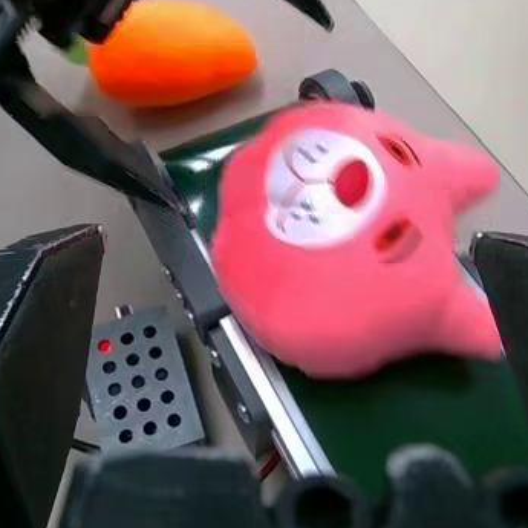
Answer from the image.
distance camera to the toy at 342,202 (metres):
0.210
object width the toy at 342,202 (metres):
0.086
